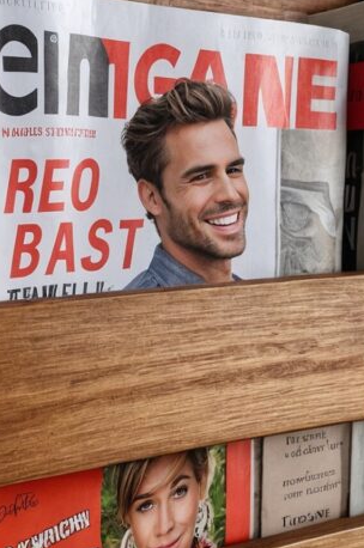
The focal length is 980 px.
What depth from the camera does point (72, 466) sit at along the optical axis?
1.64 feet

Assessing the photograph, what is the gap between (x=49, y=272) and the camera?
52 cm

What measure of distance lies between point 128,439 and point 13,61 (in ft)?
0.67

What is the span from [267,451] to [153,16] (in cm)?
27

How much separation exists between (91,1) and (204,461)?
10.7 inches

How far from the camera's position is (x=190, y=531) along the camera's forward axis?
583mm

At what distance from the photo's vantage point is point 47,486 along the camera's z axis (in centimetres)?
53

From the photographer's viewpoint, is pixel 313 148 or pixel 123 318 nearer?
pixel 123 318

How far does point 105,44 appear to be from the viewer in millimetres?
528

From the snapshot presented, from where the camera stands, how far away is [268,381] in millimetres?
565

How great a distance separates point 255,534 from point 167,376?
0.48ft

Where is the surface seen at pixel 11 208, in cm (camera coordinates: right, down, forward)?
(-9, -3, 50)

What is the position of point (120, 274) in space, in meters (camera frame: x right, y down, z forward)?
(-0.03, 0.00, 0.55)

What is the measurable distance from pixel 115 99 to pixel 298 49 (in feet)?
0.45

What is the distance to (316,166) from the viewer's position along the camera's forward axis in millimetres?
628

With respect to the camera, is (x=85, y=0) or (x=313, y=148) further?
(x=313, y=148)

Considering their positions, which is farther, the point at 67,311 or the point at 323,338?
the point at 323,338

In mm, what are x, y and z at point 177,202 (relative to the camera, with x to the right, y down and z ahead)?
(-3, -41, 568)

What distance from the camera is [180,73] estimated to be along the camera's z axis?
22.1 inches

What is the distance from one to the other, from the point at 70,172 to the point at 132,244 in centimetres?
6

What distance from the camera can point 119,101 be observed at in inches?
21.3
